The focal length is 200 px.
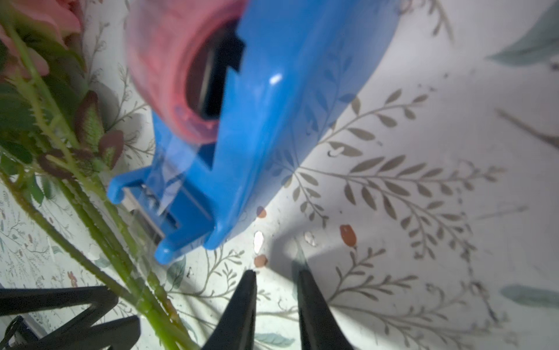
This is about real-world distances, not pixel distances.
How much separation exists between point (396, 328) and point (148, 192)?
0.373 ft

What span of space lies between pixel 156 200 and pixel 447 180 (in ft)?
0.343

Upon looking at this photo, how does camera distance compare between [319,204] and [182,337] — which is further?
[182,337]

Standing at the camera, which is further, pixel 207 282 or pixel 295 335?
pixel 207 282

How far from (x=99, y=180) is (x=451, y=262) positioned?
0.188 m

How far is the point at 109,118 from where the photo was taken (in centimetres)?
14.1

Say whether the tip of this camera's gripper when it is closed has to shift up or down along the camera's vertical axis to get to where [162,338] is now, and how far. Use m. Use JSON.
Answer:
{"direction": "down", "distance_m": 0.041}

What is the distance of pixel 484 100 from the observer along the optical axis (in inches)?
2.43

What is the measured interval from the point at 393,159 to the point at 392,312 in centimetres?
6.1

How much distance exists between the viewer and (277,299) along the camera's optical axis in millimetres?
107

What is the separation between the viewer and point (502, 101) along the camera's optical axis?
6.0cm

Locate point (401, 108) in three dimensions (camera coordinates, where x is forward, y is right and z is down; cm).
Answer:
(7.1, 4.5, -2.1)

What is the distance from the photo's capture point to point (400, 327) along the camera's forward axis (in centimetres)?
8.3

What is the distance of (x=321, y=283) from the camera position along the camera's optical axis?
9.4 centimetres

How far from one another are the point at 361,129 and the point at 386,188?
0.077ft

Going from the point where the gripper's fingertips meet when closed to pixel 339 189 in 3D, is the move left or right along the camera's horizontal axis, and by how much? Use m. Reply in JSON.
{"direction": "right", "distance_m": 0.026}

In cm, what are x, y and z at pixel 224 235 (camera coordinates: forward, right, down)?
(8.2, -2.2, 2.5)

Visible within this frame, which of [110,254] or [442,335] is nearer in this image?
[442,335]

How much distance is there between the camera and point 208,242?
8.3cm

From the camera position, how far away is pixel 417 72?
0.067m

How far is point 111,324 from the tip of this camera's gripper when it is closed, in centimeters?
9.4

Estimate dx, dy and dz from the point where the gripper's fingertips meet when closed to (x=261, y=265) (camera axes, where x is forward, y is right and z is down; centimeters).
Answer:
(1.2, -0.9, -0.2)

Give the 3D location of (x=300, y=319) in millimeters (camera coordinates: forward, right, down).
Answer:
(98, 12, 69)

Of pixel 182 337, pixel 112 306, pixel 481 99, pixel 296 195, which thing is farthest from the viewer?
pixel 112 306

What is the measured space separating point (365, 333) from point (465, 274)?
0.157ft

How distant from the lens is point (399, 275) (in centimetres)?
8.0

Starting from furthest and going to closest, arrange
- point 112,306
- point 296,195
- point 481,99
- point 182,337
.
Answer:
point 112,306 > point 182,337 > point 296,195 > point 481,99
